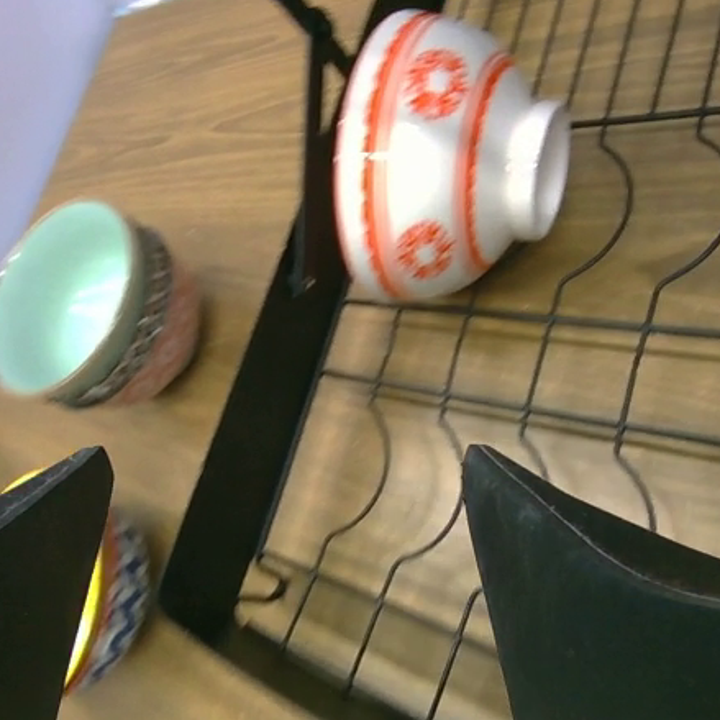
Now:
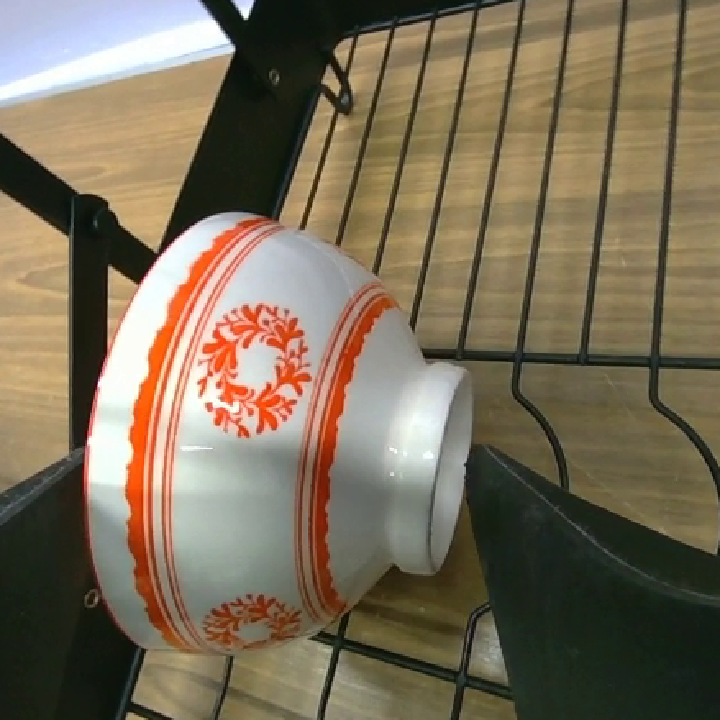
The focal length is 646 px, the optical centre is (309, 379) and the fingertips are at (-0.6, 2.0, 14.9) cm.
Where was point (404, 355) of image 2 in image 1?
[522, 92]
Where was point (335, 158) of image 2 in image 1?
[474, 6]
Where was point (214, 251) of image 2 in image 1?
[409, 24]
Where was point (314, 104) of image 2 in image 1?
out of view
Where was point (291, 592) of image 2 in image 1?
[450, 223]
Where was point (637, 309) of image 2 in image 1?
[699, 90]
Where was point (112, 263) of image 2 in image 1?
[328, 59]
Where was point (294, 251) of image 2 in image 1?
[457, 27]
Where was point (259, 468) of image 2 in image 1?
[437, 137]
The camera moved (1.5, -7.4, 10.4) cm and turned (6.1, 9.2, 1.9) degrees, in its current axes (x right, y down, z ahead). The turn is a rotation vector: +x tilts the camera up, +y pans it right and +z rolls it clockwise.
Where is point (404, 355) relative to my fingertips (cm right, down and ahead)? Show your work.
Match in image 1: (522, 92)
Lens distortion: small
With the camera's turn undone = (522, 92) rotated by (-6.1, -9.2, -1.9) degrees = (398, 175)
Disparity in y = 175 − 355 = -180 px
Pixels from centre = 175 − 379 = -204 px
Depth = (focal length × move down − pixels from centre × move ahead) / disparity = (646 × (-7.4) − (-204) × 10.4) / (-180) = (-4780.4 − (-2121.6)) / (-180) = -2658.8 / (-180) = 14.8 cm
Right of the camera = (x − centre x) × depth / focal length = (404 − 309) × 14.8 / 646 = 2.2 cm
Down from the camera = (y − centre y) × depth / focal length = (355 − 379) × 14.8 / 646 = -0.5 cm
From the fingertips = (right, down, depth) − fingertips = (2.2, -0.5, 14.8) − (-0.6, 2.0, 14.9) = (2.8, -2.5, -0.1) cm
Between the fingers? no
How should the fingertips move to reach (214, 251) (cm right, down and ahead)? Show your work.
Match in image 1: (409, 24)
Lens distortion: small
With the camera's turn undone = (409, 24) rotated by (-6.1, -9.2, -1.9) degrees = (292, 111)
Disparity in y = 111 − 251 = -140 px
Pixels from centre = 111 − 379 = -268 px
Depth = (focal length × move down − pixels from centre × move ahead) / disparity = (646 × (-7.4) − (-268) × 10.4) / (-140) = (-4780.4 − (-2787.2)) / (-140) = -1993.2 / (-140) = 14.2 cm
Right of the camera = (x − centre x) × depth / focal length = (214 − 309) × 14.2 / 646 = -2.1 cm
Down from the camera = (y − centre y) × depth / focal length = (251 − 379) × 14.2 / 646 = -2.8 cm
From the fingertips = (right, down, depth) − fingertips = (-2.1, -2.8, 14.2) − (-0.6, 2.0, 14.9) = (-1.5, -4.8, -0.7) cm
Between the fingers? no
